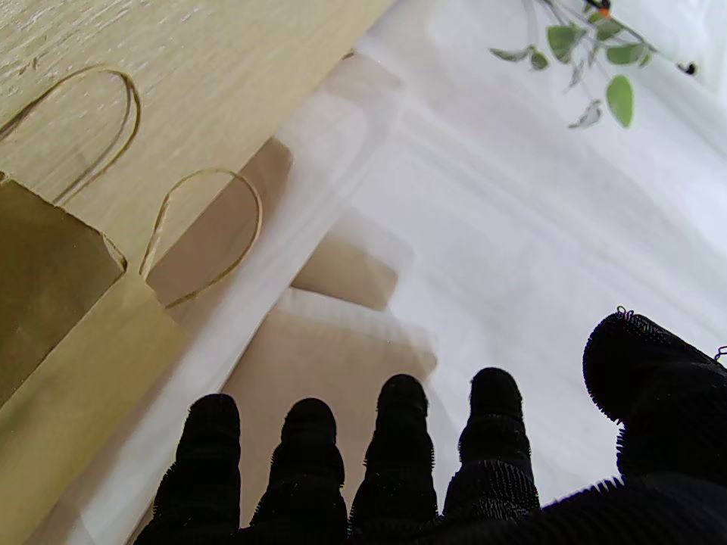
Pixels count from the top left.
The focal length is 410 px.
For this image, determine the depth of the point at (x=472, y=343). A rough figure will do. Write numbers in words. six hundred thirteen millimetres
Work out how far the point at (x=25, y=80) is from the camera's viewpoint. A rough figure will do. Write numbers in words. two hundred eleven millimetres
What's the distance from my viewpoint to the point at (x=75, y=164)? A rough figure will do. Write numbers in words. two hundred eighty millimetres
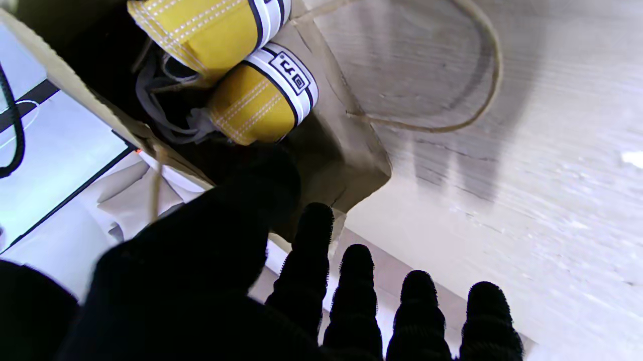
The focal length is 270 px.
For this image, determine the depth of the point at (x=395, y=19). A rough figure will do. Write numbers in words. one hundred twenty-one millimetres
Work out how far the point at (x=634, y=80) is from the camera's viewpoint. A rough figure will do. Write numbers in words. eighty-seven millimetres
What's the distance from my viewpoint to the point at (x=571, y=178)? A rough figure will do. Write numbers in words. one hundred thirty millimetres
